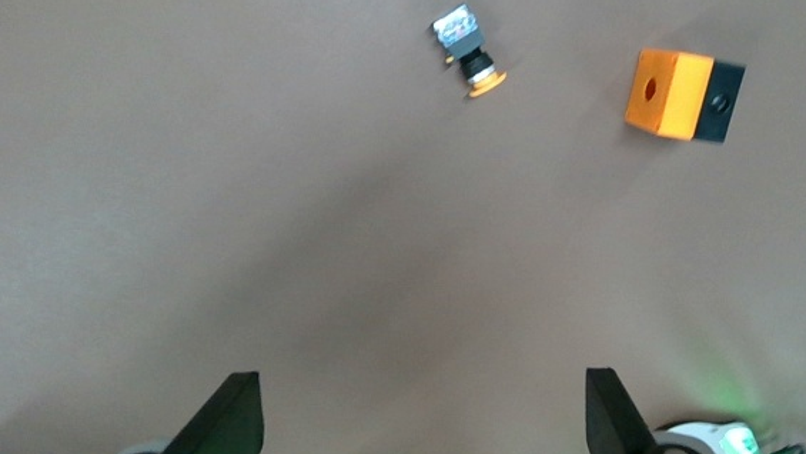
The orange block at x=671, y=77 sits 0.394 m from the gripper's fingertips.
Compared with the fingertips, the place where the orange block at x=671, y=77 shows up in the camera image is higher.
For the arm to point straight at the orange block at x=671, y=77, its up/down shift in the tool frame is 0.110 m up.
